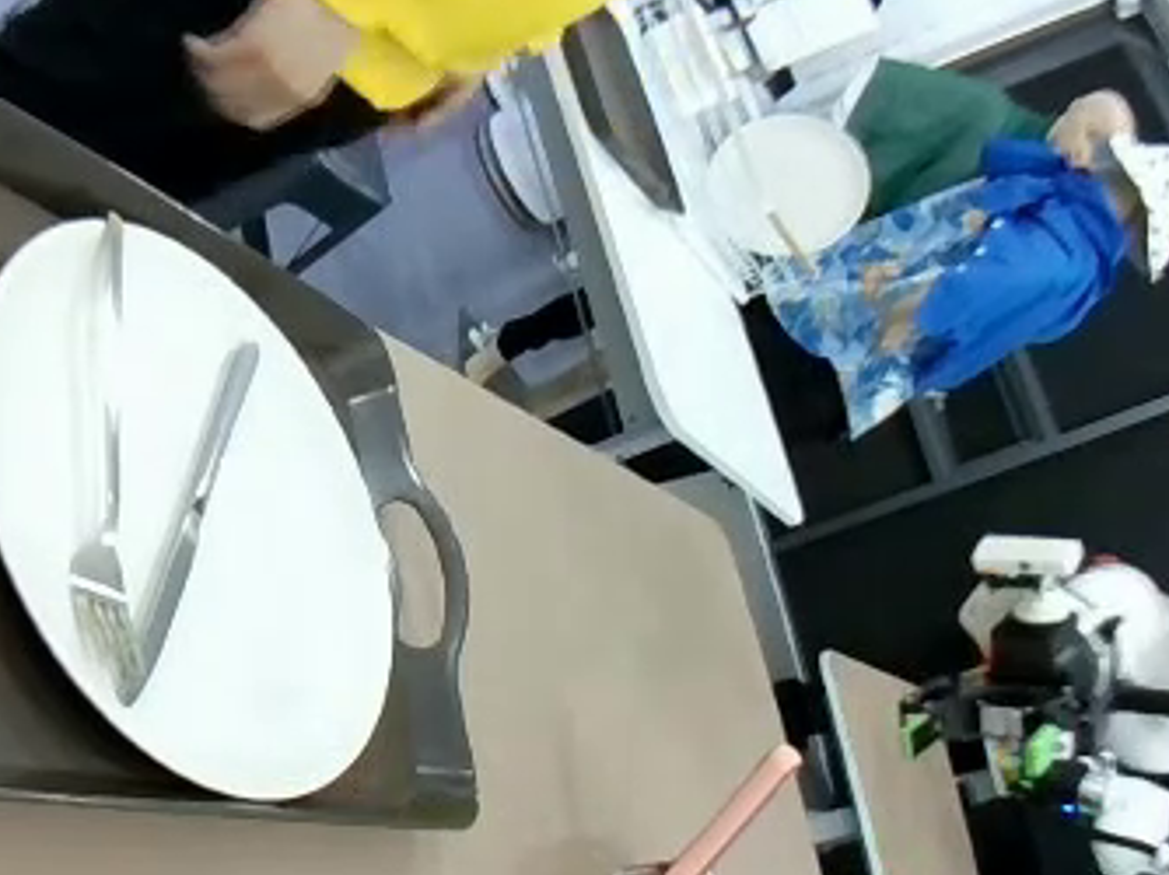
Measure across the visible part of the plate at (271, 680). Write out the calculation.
Actual size: about 25.1 cm
Opposite edges: (42, 237), (317, 788)
Size in the image = sqrt((317 - 42)^2 + (788 - 237)^2) = 616 px
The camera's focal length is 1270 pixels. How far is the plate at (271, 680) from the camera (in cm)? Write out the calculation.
Depth = focal length * actual size / size in the image = 1270 * 25.1 / 616 = 51.7 cm
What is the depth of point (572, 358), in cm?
339.7
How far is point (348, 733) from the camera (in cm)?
55.1
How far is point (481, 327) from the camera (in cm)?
332.7
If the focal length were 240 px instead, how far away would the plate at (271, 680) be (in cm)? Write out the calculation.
Depth = focal length * actual size / size in the image = 240 * 25.1 / 616 = 9.8 cm
